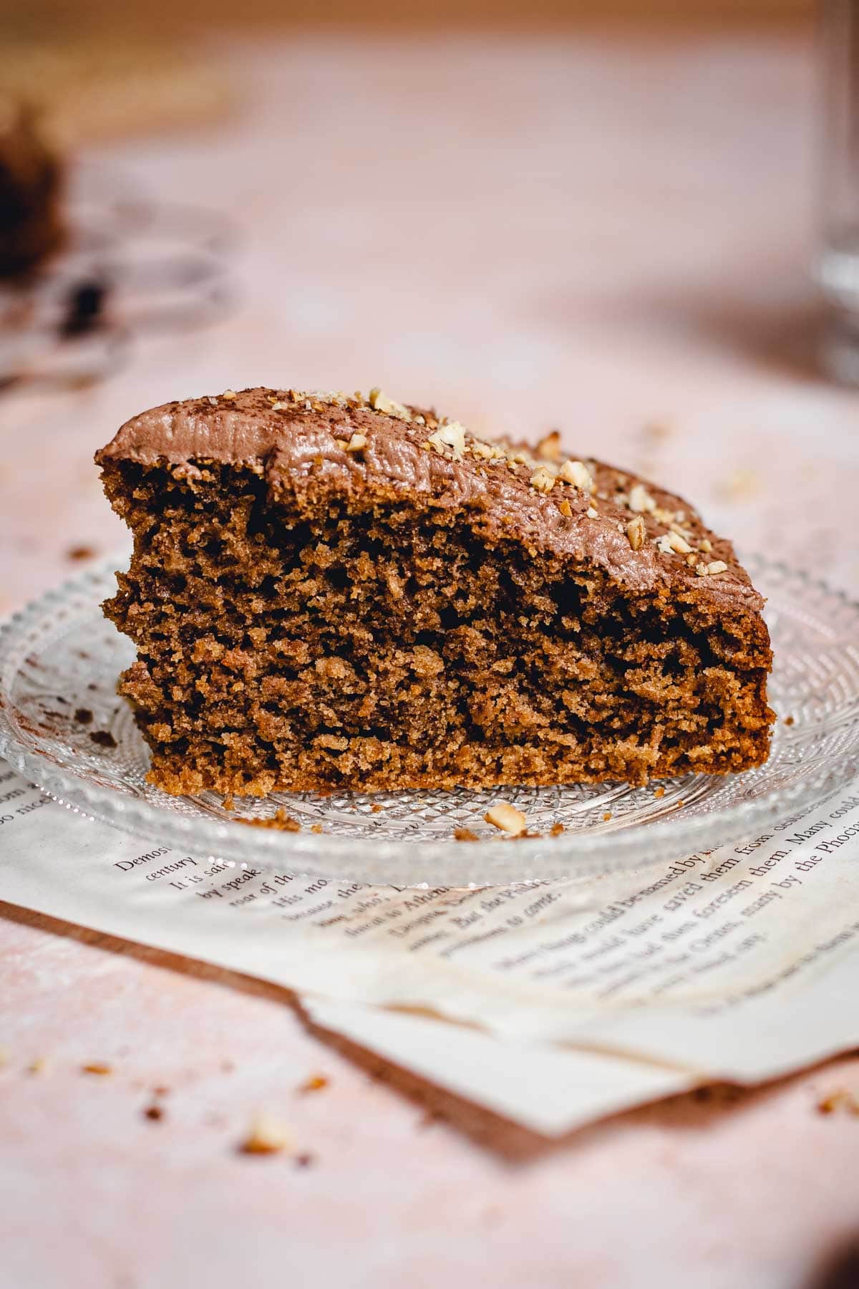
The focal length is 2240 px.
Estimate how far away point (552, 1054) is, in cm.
30.2
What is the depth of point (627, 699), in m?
0.36
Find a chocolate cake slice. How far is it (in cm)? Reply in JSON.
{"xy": [416, 606], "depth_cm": 35.7}
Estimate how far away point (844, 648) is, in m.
0.39
